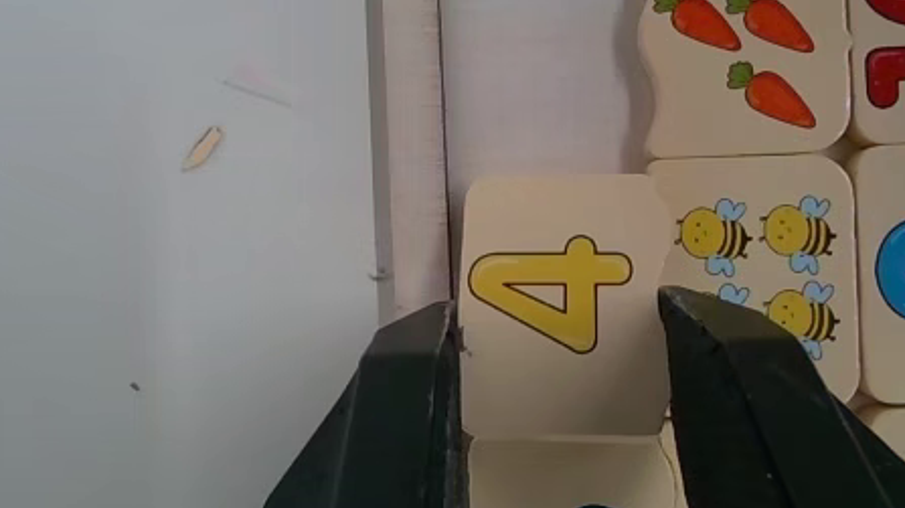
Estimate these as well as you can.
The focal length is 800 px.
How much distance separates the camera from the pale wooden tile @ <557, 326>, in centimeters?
10.0 cm
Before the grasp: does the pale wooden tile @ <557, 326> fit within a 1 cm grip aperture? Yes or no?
no
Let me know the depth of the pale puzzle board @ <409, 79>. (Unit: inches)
4.6 in
